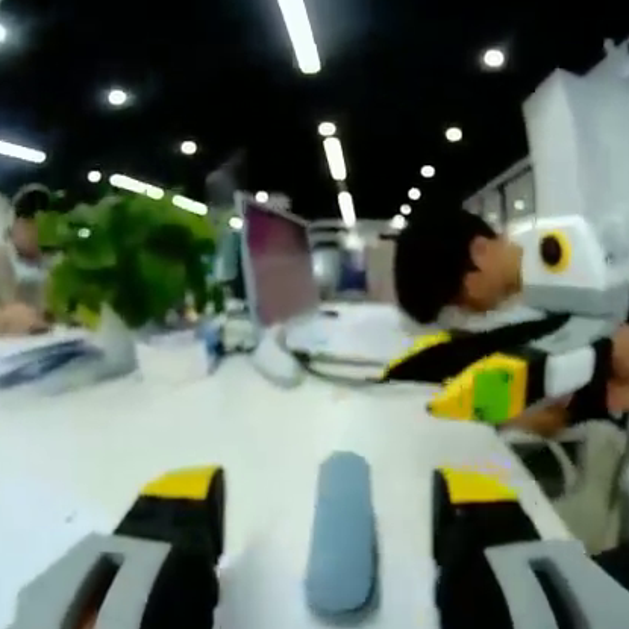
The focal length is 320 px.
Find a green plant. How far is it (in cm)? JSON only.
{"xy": [134, 253], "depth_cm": 34.0}
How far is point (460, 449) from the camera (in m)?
0.220
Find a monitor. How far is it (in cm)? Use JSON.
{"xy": [278, 258], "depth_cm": 59.5}
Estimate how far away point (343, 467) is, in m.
0.115
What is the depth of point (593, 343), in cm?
14.0
